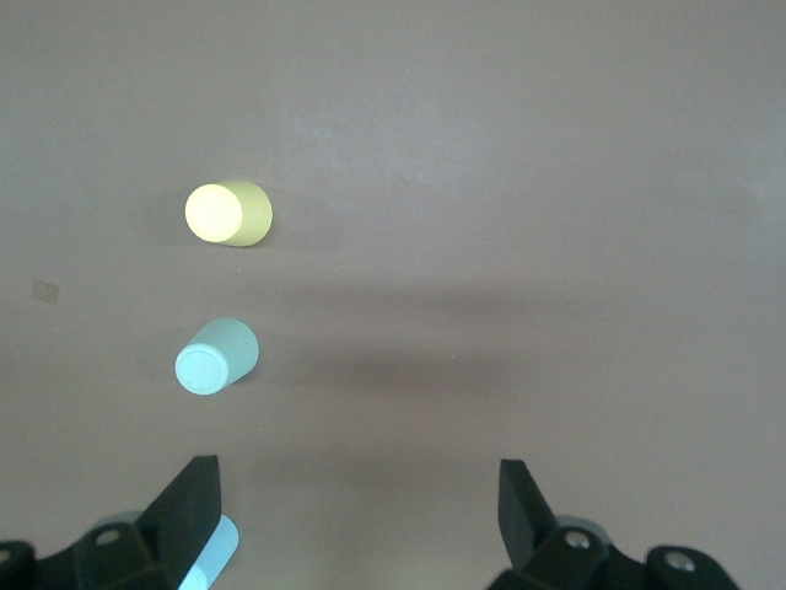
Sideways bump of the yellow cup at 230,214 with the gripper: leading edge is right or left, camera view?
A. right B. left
B.
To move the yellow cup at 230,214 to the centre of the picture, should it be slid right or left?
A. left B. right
B.
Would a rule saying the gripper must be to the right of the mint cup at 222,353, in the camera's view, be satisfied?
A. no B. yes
B.
